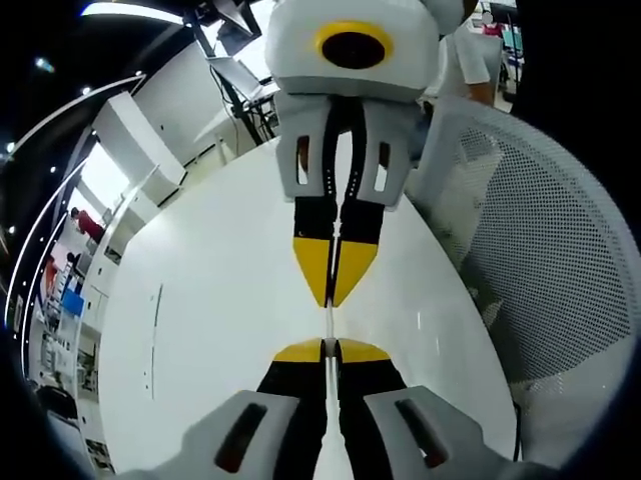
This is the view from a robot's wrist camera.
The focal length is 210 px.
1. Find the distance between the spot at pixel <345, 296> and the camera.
14.1 cm.
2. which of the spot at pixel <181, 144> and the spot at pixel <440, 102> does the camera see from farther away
The spot at pixel <181, 144>.
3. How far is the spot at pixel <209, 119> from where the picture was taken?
358.9 cm.
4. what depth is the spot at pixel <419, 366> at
17.7 cm.
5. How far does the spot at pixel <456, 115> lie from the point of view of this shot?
18.9 cm.
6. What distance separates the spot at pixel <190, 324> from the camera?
31.3 cm.
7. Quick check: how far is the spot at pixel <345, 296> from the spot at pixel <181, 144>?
541.0 cm.
